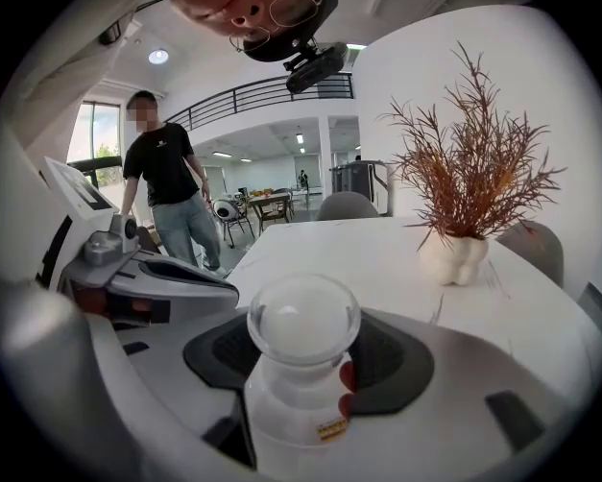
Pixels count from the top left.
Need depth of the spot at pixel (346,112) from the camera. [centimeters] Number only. 272.1
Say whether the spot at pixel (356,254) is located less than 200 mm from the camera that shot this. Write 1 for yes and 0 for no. 0
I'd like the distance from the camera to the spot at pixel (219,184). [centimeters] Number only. 474.2
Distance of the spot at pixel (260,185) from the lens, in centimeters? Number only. 491.0
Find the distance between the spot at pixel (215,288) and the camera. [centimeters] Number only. 11.2
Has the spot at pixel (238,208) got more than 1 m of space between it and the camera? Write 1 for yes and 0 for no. 1
